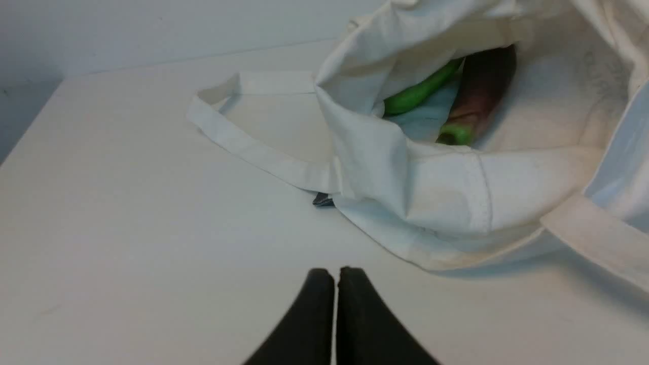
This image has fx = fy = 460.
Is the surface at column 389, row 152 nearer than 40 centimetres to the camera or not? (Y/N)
Y
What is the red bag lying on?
The bag is white, not red, and it lies on a pale, flat surface.
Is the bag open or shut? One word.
Open
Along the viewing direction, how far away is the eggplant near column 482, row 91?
33.7 centimetres
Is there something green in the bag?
Yes, there is.
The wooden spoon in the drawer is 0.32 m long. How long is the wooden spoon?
0.32 m
